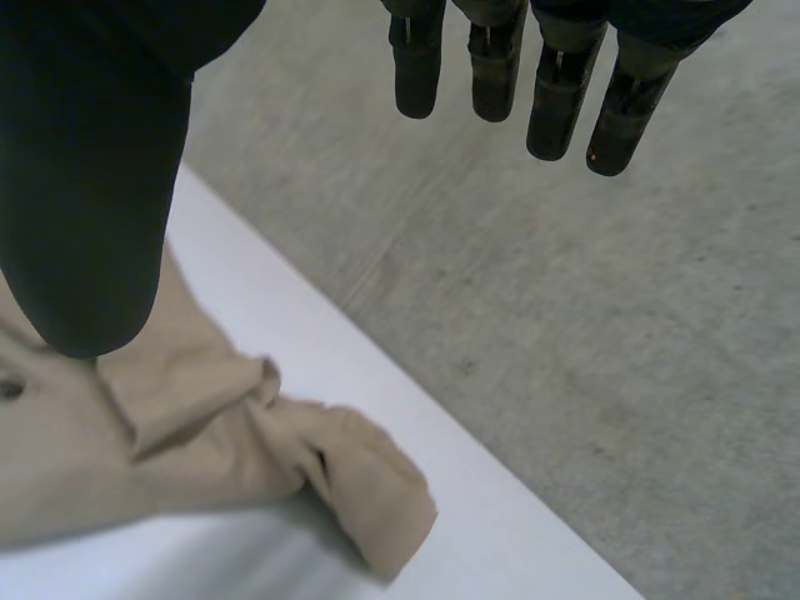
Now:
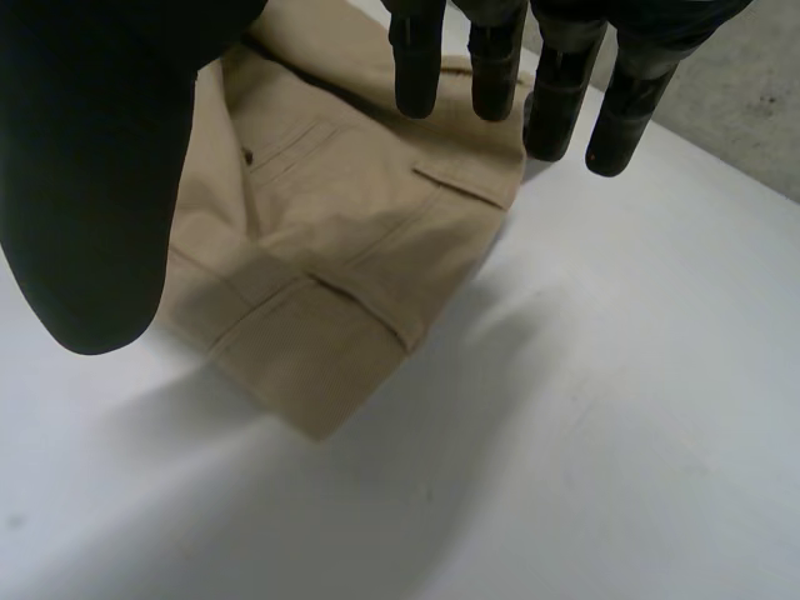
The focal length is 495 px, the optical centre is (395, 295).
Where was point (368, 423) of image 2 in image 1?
out of view
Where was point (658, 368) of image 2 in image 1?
out of view
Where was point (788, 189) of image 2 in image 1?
[480, 435]
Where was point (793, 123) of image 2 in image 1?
[482, 385]
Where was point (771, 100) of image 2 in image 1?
[469, 364]
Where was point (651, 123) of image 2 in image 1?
[387, 361]
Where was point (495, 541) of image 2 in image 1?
out of view
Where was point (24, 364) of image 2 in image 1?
out of view
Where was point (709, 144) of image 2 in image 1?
[429, 387]
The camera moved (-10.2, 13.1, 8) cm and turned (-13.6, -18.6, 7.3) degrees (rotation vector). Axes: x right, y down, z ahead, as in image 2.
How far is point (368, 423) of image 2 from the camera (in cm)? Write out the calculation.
In image 1: out of view, so can't triangulate
Depth by eye: about 15.7 cm
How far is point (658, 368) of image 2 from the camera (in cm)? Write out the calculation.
In image 1: out of view, so can't triangulate
Depth by eye: about 22.8 cm
